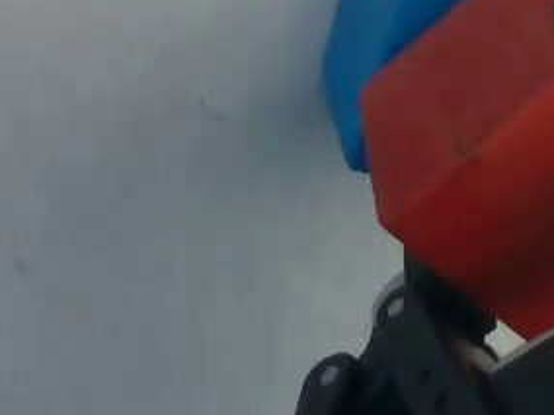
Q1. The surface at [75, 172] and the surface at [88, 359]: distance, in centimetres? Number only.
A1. 7

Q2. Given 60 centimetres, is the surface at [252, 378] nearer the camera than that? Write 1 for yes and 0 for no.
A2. 1

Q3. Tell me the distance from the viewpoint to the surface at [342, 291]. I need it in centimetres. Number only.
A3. 36

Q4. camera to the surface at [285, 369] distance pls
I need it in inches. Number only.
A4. 15

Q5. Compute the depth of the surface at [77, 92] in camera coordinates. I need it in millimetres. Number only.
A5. 316

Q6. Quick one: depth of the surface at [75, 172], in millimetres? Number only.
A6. 329

